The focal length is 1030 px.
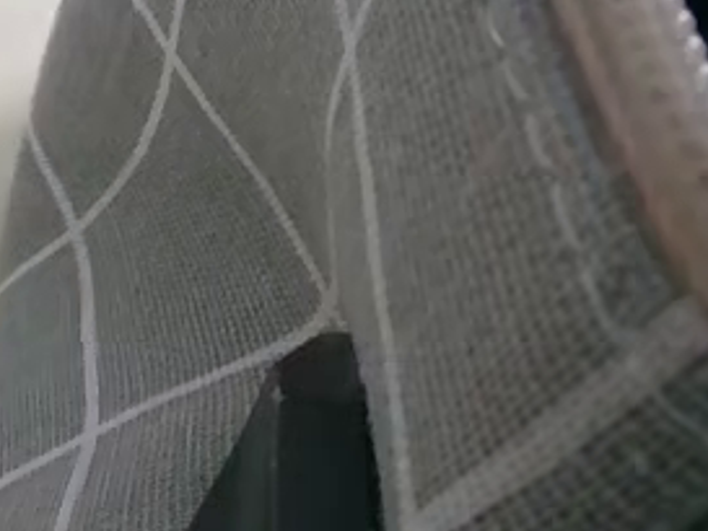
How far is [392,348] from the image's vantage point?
0.067 metres

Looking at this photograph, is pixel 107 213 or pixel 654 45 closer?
pixel 654 45

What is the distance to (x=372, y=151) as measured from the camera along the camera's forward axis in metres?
0.075

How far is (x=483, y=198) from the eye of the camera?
0.063 m

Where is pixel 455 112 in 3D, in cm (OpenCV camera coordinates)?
(0.6, -1.0, 6.6)

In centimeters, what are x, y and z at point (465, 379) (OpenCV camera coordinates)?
(0.6, 0.7, 6.1)

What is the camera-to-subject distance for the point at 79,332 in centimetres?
12.9

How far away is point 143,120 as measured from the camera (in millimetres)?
133

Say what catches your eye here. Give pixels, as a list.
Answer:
- soft grey plaid fabric pouch (330, 278)

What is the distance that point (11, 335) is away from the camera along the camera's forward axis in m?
0.143

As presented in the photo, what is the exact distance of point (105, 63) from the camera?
0.464ft

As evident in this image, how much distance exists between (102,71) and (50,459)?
5.7 centimetres

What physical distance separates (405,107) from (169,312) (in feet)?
0.183

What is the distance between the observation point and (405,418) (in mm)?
64

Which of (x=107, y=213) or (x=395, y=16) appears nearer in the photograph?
(x=395, y=16)

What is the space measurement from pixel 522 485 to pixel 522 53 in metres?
0.026

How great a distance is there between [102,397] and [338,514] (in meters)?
0.061
